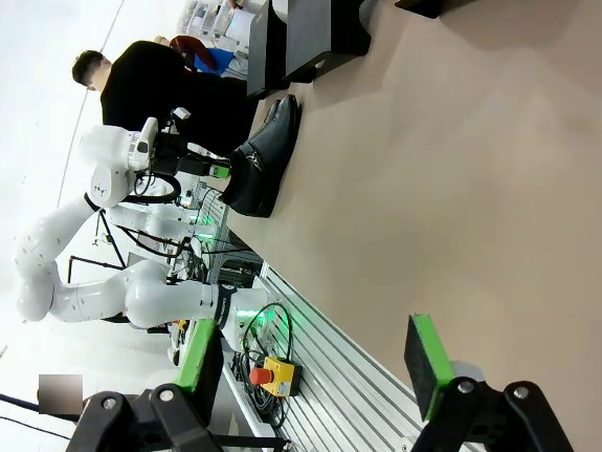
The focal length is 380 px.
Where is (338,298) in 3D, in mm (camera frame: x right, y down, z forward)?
(48, 91, 472)

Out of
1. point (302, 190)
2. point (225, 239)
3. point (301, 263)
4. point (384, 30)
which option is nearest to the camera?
point (384, 30)

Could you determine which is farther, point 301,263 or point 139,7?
point 139,7

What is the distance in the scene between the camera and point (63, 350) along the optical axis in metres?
3.74

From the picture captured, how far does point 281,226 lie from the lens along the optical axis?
0.73 metres

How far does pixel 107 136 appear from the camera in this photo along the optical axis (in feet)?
2.33

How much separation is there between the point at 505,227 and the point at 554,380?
12.3 centimetres

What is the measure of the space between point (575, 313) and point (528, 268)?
0.05m

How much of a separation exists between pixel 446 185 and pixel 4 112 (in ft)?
19.17

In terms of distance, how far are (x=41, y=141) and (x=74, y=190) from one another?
0.87 metres

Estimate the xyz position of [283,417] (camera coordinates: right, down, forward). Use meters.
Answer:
(-0.042, 0.455, 0.823)

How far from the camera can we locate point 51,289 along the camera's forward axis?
828 mm

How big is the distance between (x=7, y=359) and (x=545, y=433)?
4584 millimetres

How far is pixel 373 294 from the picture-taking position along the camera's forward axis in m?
0.41

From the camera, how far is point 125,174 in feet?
2.42

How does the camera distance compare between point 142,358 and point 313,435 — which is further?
point 142,358

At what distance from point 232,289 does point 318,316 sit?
1.137 ft

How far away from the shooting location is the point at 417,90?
1.347 ft

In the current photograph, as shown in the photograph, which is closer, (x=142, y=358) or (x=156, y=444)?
(x=156, y=444)

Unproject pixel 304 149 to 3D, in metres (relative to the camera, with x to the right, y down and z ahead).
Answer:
(0.006, -0.145, 0.709)

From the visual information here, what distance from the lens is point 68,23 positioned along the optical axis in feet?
13.45

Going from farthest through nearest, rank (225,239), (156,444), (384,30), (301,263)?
(225,239)
(301,263)
(384,30)
(156,444)

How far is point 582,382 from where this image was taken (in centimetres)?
17.3
